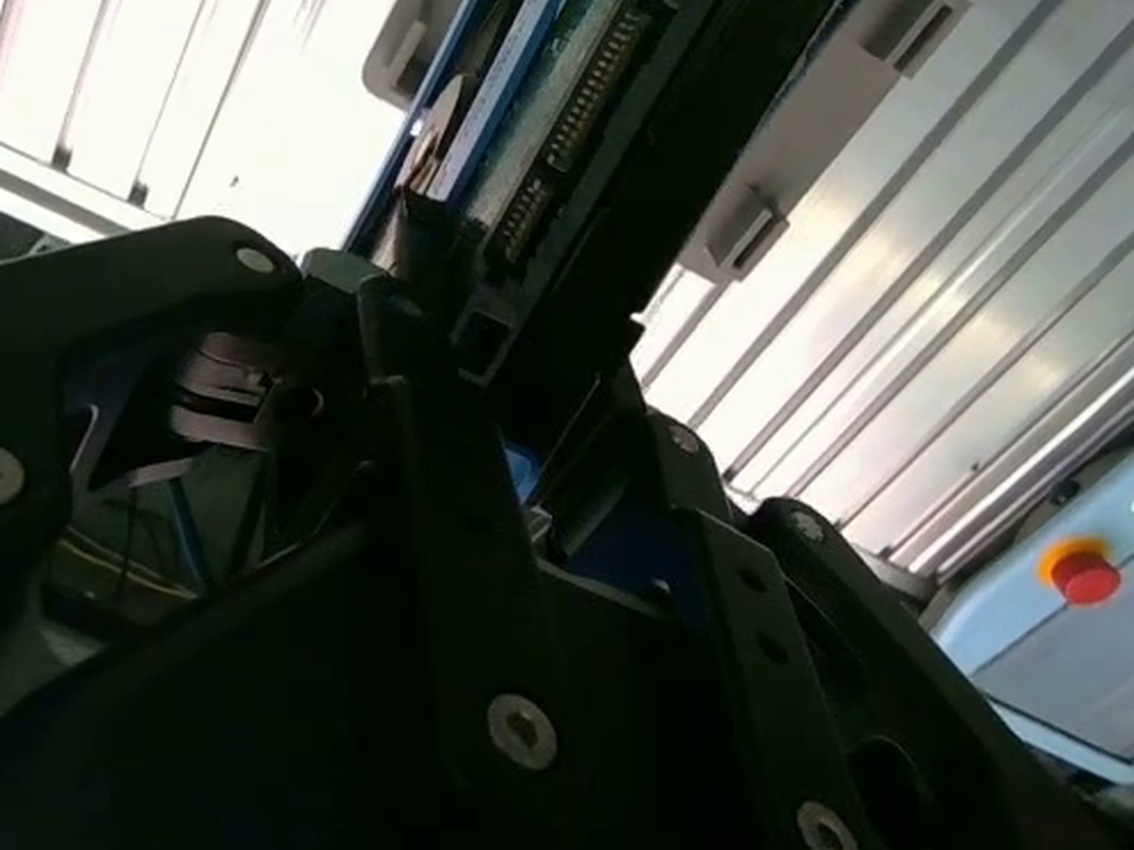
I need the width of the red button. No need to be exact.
Around 3 centimetres.
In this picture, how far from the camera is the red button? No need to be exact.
Around 48 centimetres.
